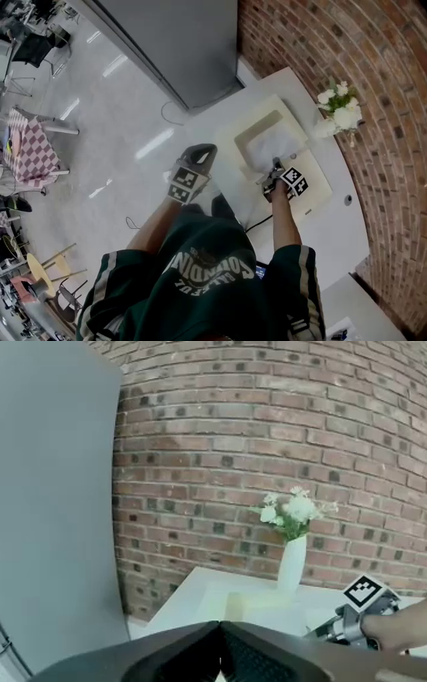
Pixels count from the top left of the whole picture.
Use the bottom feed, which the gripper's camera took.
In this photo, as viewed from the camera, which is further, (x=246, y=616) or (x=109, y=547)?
(x=109, y=547)

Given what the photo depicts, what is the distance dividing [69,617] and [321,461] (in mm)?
1001

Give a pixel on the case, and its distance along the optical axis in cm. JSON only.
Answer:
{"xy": [255, 599], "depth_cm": 47.7}

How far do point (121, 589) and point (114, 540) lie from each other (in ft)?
0.88

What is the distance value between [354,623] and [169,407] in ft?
2.68

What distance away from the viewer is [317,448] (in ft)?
1.74

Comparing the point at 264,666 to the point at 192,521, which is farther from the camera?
the point at 192,521

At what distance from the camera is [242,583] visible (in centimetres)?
56.8

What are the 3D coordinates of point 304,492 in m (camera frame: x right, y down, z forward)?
(0.252, -0.059, 0.458)

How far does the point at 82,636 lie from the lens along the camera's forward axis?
47.2 cm

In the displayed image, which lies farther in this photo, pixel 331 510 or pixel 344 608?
pixel 331 510

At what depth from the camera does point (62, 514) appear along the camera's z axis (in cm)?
44.1

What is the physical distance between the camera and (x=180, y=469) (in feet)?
2.13

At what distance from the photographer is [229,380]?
56.9cm

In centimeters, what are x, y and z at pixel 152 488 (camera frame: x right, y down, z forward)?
(-24.3, -9.3, 68.5)

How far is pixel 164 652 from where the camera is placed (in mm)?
59

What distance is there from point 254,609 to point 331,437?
23.90 inches

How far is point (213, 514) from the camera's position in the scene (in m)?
0.64
